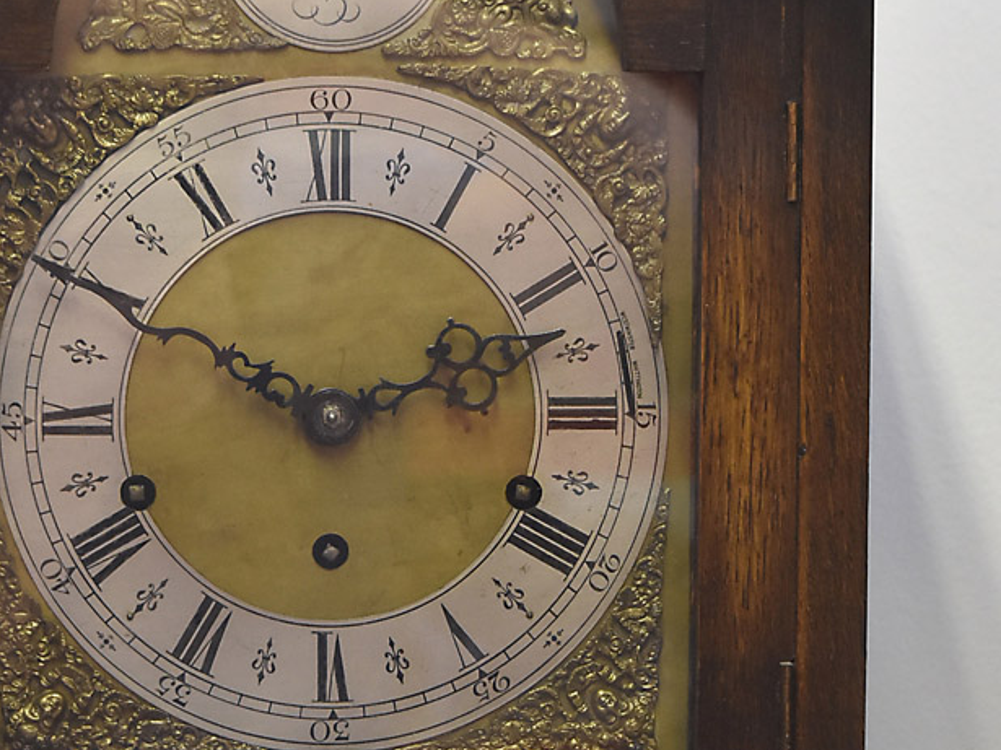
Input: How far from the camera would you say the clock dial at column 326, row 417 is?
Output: 84.5cm.
